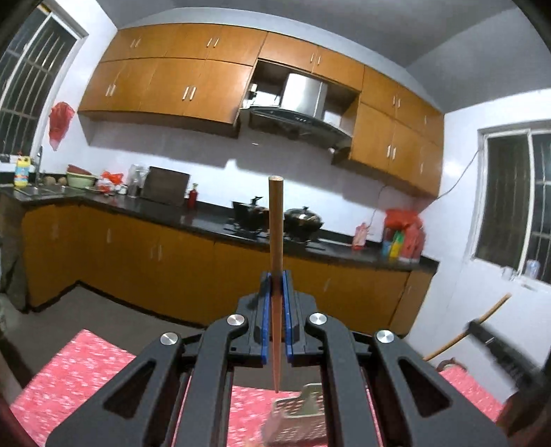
So how much further back is the point at [261, 128] than the point at [121, 285], then? I need it in meters. Digits only. 0.48
So how much further back is the point at [310, 111] than the point at [117, 254], then? I need it in meters. Digits only. 0.32
So how much further back is the point at [122, 68] than the point at [284, 388], then? I need it in meters. Digits only. 0.17
Give me the range from the camera to the point at [219, 249]. I need it in meters. Digits only. 1.32
If you stretched a string from the point at [117, 254] straight to the point at [122, 68], how long would it be? I need it in meters. Digits only. 1.63
